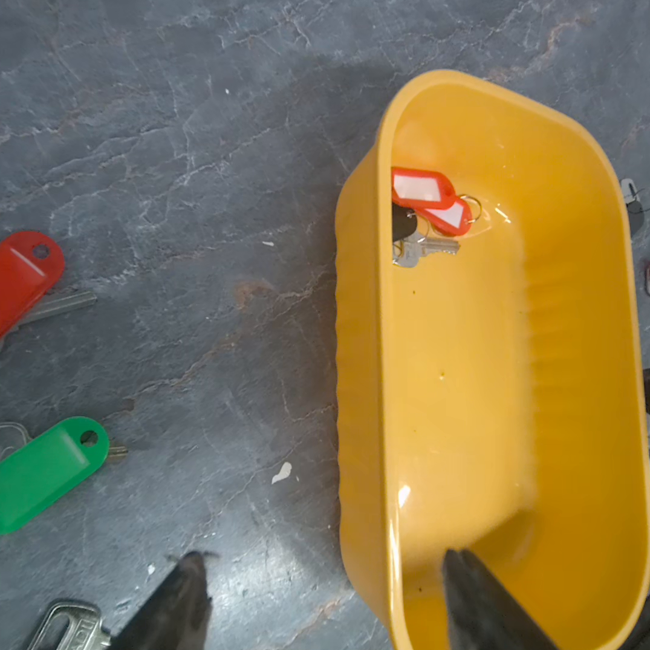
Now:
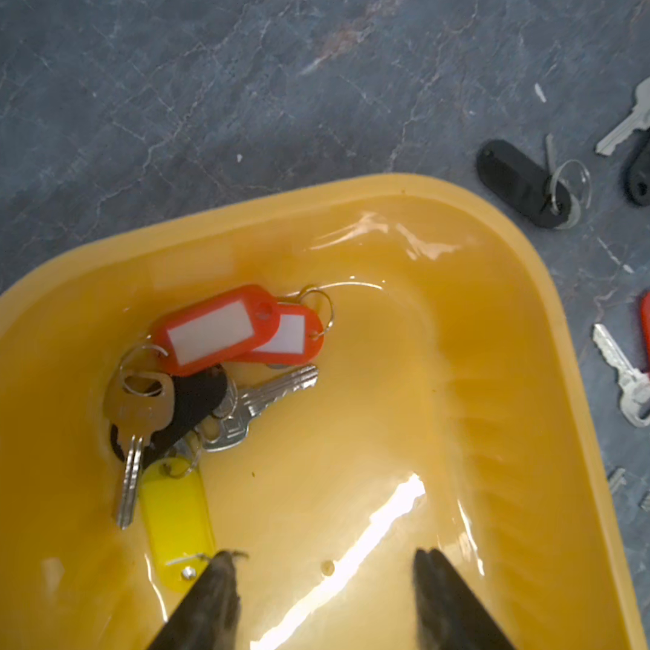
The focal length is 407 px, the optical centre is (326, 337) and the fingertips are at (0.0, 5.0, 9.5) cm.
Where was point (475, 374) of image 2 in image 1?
[544, 280]
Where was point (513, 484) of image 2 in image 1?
[560, 346]
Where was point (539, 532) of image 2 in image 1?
[579, 371]
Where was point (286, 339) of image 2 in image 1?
[452, 215]
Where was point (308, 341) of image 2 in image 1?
[462, 223]
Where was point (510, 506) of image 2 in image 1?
[554, 363]
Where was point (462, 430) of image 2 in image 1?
[526, 320]
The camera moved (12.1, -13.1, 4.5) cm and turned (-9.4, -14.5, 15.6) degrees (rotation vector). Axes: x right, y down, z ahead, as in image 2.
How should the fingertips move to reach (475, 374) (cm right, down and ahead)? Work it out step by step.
Match in image 1: (544, 280)
Lens distortion: small
With the camera's turn undone = (544, 280) rotated by (9.4, 14.5, -15.6) degrees = (676, 102)
Shift in y = 102 - 374 = -272 px
Pixels from centre = 102 - 337 = -235 px
Depth = (focal length * move down - pixels from centre * move ahead) / shift = (407 * (-13.1) - (-235) * 4.5) / (-272) = (-5331.7 - (-1057.5)) / (-272) = -4274.2 / (-272) = 15.7 cm
Right of the camera = (x - centre x) * depth / focal length = (475 - 326) * 15.7 / 407 = 5.7 cm
Down from the camera = (y - centre y) * depth / focal length = (374 - 337) * 15.7 / 407 = 1.4 cm
Offset = (right, down, depth) - fingertips = (5.7, 1.4, 15.7) - (0.0, 5.0, 9.5) = (5.7, -3.6, 6.2) cm
Would the fingertips close on that exact spot? no
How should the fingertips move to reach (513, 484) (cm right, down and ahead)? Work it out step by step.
Match in image 1: (560, 346)
Lens distortion: small
With the camera's turn undone = (560, 346) rotated by (9.4, 14.5, -15.6) degrees = (714, 178)
Shift in y = 178 - 484 = -306 px
Pixels from centre = 178 - 337 = -159 px
Depth = (focal length * move down - pixels from centre * move ahead) / shift = (407 * (-13.1) - (-159) * 4.5) / (-306) = (-5331.7 - (-715.5)) / (-306) = -4616.2 / (-306) = 15.1 cm
Right of the camera ~ 6.9 cm
Down from the camera ~ 5.1 cm
Offset = (right, down, depth) - fingertips = (6.9, 5.1, 15.1) - (0.0, 5.0, 9.5) = (6.9, 0.1, 5.6) cm
Would the fingertips close on that exact spot? no
